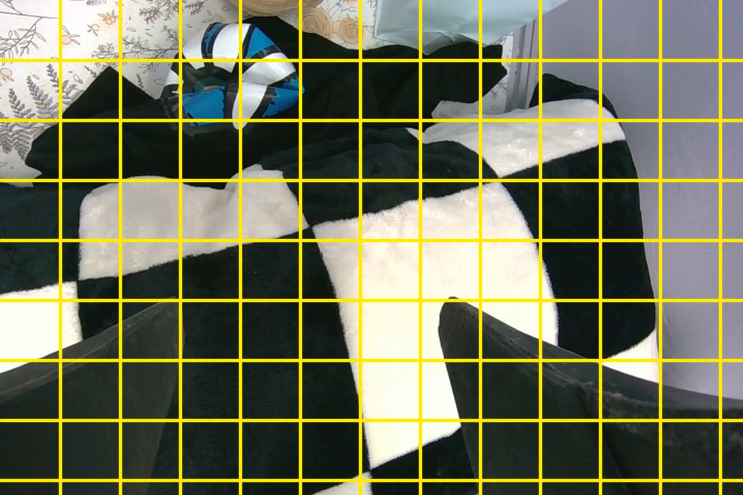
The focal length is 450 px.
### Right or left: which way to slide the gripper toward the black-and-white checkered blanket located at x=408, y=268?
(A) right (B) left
(A)

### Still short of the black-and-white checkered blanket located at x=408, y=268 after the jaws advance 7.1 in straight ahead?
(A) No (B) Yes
(A)

